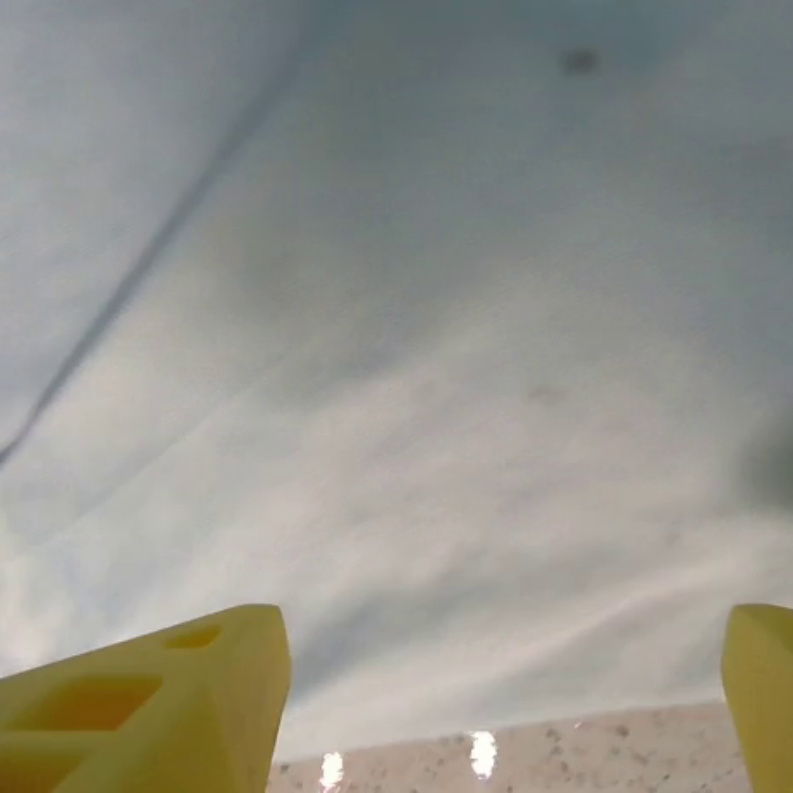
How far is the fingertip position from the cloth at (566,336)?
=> Roughly 44 millimeters
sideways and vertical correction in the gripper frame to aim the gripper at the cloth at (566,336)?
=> Right: 9 millimeters; up: 34 millimeters
